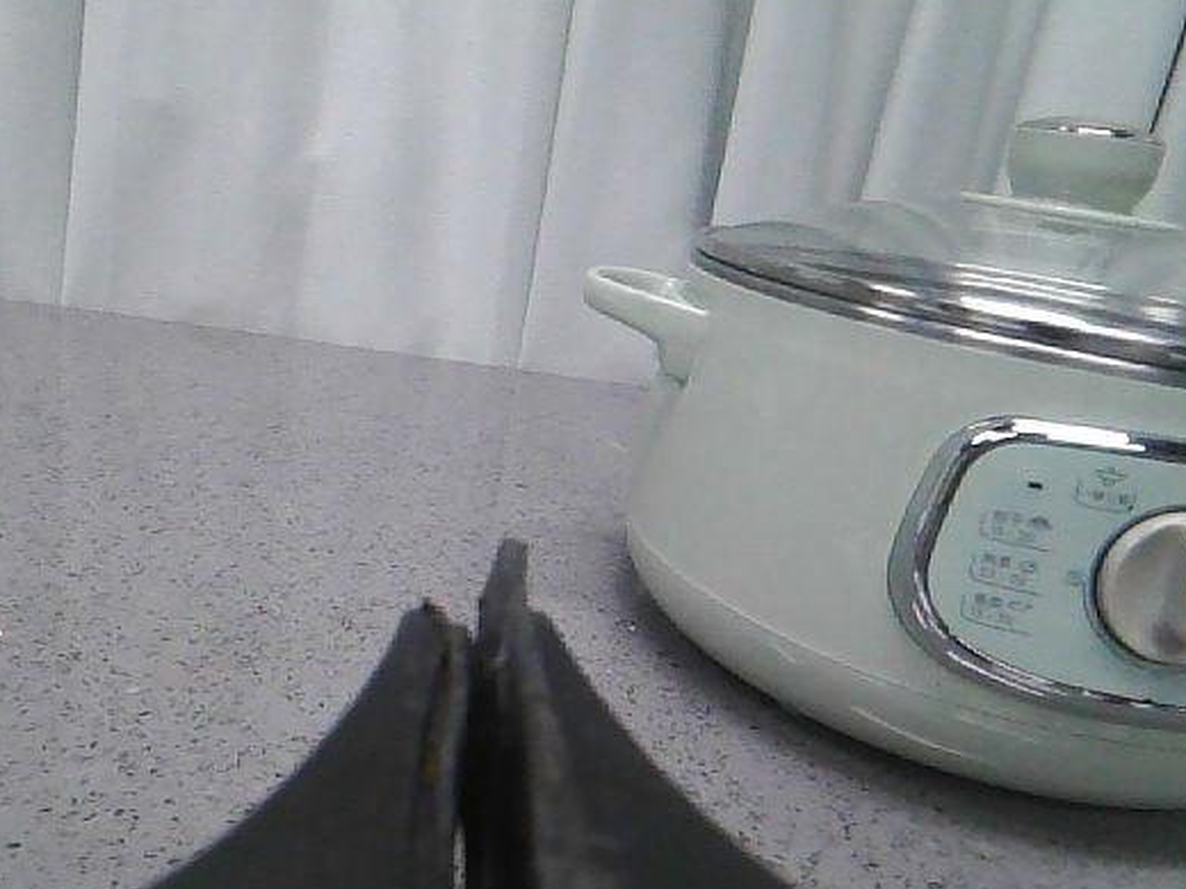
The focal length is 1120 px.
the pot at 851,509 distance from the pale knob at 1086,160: 5.9 inches.
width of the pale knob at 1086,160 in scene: 1.0 inches.
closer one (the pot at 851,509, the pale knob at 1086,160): The pot.
